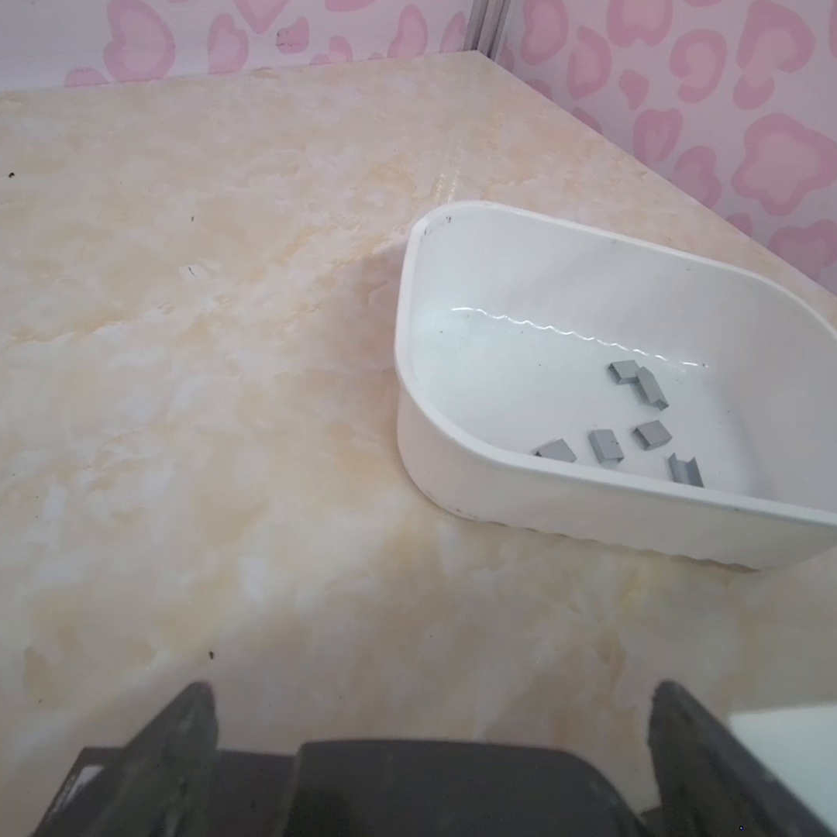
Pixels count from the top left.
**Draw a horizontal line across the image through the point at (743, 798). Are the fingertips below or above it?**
above

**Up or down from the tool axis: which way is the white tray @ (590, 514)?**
down

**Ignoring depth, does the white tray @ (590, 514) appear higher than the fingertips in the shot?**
yes

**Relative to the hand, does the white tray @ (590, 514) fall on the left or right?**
right

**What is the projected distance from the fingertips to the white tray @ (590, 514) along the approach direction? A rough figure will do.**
12 cm

